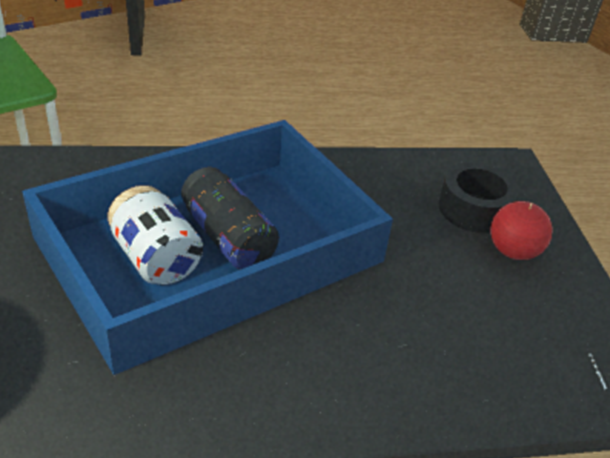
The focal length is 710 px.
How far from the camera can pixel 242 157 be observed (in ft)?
3.460

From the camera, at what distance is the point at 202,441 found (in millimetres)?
734

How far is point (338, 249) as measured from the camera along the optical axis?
0.889 meters

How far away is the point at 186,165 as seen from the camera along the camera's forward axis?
3.296 ft

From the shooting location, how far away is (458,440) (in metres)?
0.756

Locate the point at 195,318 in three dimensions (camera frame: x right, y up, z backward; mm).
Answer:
(-123, -102, -811)

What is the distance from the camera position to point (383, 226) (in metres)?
0.914

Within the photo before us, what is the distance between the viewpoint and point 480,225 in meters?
1.019

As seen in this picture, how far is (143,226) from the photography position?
85.8 centimetres

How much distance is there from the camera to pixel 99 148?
110.7 centimetres

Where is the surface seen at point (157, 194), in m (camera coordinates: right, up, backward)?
(-0.183, 0.043, -0.906)
